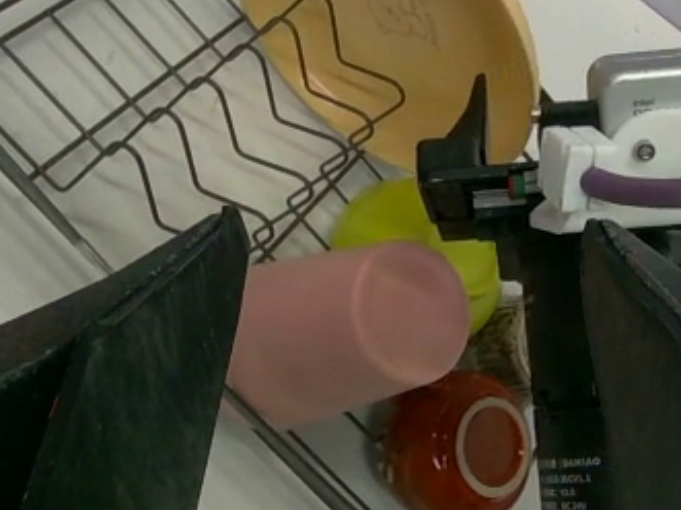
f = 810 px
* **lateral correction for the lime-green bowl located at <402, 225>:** left
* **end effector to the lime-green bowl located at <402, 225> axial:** 164mm
